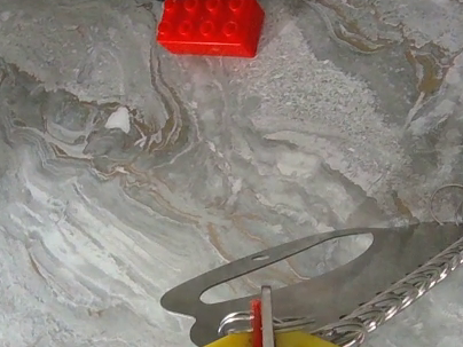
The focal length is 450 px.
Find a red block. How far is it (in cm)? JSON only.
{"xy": [211, 26], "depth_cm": 27.1}
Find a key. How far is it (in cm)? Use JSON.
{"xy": [257, 338], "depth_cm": 8.2}
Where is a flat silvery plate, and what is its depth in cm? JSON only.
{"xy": [412, 246], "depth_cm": 21.8}
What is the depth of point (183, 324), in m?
0.25
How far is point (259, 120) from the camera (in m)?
0.27
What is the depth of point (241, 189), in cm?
25.9
